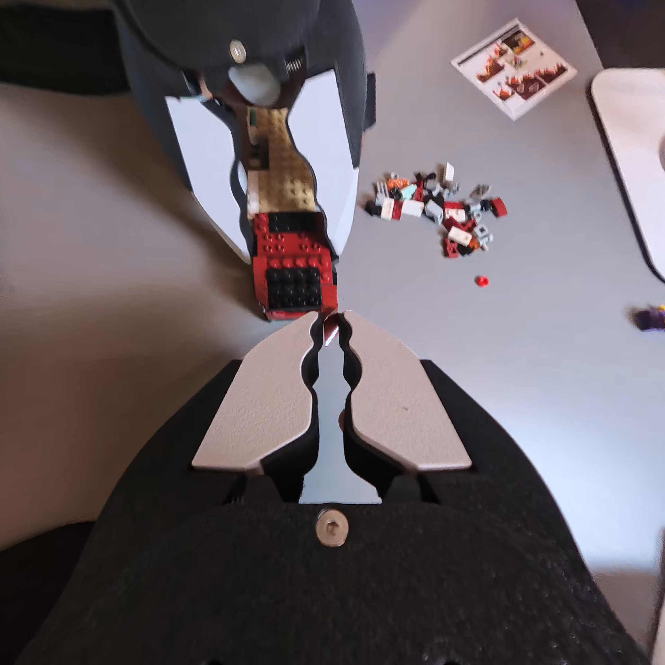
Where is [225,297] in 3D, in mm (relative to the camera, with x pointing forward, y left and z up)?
(205, 78, 26)

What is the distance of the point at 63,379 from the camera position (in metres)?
0.19

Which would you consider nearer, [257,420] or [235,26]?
[257,420]

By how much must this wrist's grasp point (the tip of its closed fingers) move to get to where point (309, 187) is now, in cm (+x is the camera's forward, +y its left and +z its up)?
(6.0, 1.7, 9.8)

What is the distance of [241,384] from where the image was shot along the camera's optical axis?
0.09 m

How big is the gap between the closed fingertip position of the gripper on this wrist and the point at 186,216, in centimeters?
15.8

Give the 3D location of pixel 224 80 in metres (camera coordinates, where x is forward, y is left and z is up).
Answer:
(0.124, 0.048, 0.112)

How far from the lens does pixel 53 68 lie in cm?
22.3

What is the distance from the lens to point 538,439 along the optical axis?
0.634 feet

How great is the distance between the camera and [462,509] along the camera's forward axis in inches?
2.20

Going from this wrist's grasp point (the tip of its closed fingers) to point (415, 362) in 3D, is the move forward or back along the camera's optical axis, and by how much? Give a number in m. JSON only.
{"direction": "back", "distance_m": 0.050}

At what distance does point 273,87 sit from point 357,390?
0.16m

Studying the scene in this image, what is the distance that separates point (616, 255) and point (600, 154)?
0.329 feet

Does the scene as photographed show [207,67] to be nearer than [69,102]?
Yes

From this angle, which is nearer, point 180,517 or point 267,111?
point 180,517

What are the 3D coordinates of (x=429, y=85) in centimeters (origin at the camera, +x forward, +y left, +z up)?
(26.0, -9.0, 23.0)

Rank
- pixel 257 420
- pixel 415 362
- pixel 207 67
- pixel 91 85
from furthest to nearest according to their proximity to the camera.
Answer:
pixel 91 85 → pixel 207 67 → pixel 415 362 → pixel 257 420

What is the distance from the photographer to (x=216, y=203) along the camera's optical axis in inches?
6.23

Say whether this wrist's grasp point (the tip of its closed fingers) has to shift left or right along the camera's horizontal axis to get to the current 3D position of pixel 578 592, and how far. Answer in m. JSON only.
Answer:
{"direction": "right", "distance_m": 0.040}

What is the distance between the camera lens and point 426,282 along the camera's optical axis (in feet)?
0.71

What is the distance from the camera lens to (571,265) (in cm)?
22.6

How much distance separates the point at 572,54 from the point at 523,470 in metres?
0.42

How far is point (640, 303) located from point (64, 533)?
0.42 meters

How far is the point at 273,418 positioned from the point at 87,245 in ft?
0.76

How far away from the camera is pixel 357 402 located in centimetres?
8.0

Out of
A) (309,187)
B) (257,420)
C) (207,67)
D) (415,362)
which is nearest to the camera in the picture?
(257,420)

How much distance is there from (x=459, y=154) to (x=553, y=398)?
21.3 centimetres
